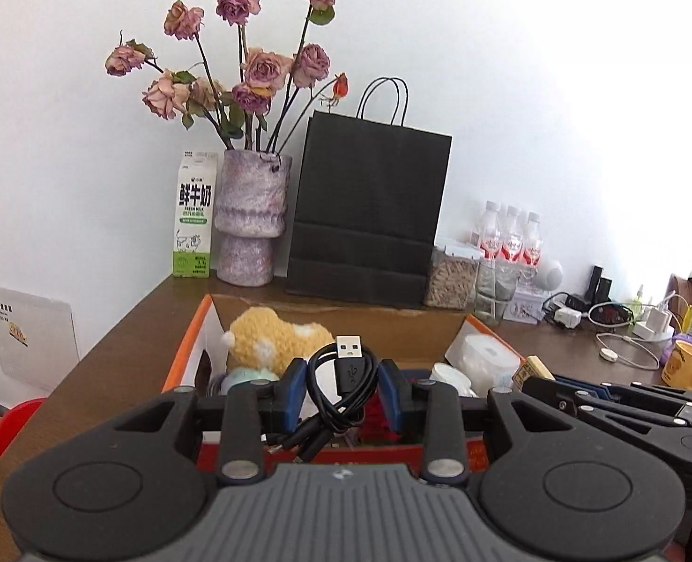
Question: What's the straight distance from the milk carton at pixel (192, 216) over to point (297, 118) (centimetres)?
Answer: 26.8 cm.

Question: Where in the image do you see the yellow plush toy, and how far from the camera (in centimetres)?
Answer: (277, 340), 28.8 cm

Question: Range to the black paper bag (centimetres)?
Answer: 59.8 cm.

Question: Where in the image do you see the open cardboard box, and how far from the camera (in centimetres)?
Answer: (393, 326), 41.7 cm

